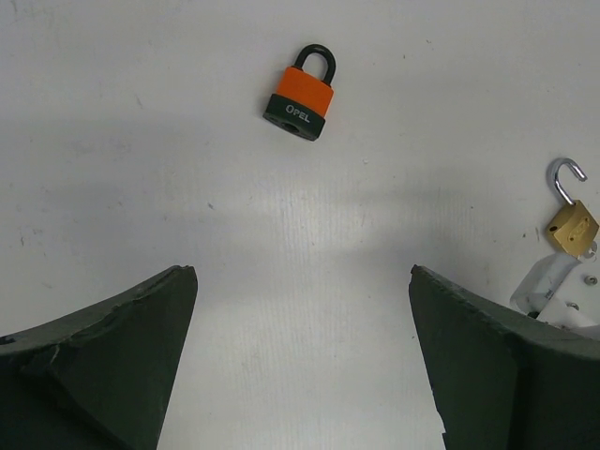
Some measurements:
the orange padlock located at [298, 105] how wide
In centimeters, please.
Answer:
Around 4.2 cm
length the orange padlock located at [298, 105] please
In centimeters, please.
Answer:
Around 7.3 cm
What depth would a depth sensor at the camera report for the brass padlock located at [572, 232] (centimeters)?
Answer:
Around 35.8 cm
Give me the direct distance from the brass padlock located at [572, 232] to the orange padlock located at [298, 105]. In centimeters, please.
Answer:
Around 29.8 cm
